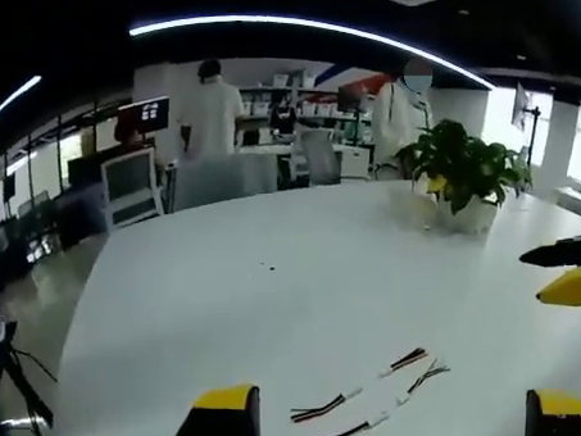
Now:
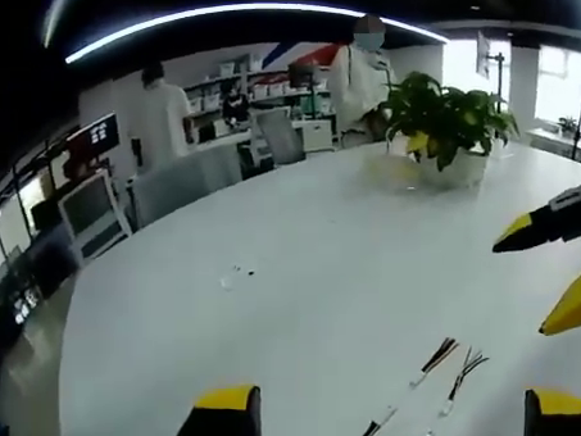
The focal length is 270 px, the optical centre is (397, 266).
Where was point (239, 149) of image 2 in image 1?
[279, 160]
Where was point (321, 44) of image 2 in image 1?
[372, 72]
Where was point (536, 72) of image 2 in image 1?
[574, 129]
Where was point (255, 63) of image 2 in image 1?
[308, 79]
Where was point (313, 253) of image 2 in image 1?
[327, 263]
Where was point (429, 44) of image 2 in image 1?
[474, 88]
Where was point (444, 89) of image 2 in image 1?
[470, 138]
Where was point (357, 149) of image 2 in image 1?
[387, 182]
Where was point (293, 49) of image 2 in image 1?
[345, 72]
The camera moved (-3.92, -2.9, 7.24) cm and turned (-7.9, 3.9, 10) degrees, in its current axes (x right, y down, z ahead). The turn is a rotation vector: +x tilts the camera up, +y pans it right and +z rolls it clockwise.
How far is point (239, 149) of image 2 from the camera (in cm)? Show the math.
Same point in image 1: (279, 160)
Lens distortion: too large to triangulate
Depth by eye ~ 238.5 cm
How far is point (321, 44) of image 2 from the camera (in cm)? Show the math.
Same point in image 1: (372, 72)
Lens distortion: too large to triangulate
Depth by eye ~ 425.1 cm
